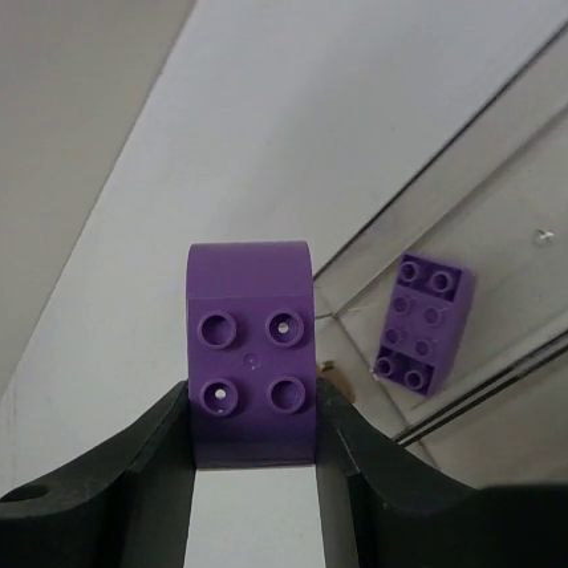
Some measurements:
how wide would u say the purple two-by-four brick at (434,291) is Something like 35 mm.
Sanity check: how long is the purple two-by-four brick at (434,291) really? About 60 mm, I think.
